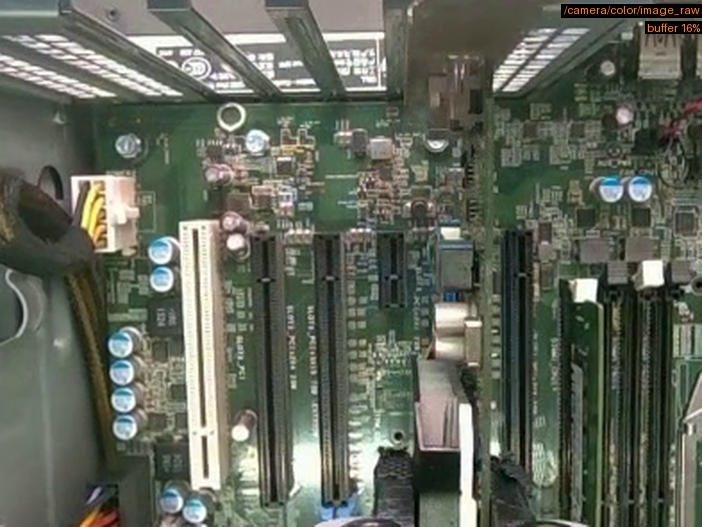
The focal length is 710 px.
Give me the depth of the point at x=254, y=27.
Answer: 14.4 centimetres or so.
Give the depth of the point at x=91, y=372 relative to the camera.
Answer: It's 23.8 centimetres away.
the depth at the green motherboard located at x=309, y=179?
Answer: It's roughly 23.3 centimetres from the lens.
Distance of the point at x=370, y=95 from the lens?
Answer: Estimated at 22.4 centimetres.
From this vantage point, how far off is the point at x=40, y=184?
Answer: The depth is 21.7 centimetres.
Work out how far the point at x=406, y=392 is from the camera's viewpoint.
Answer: Roughly 23.6 centimetres.
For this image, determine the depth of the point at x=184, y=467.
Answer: Approximately 24.0 centimetres.
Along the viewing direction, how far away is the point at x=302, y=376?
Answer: Looks like 23.8 centimetres.
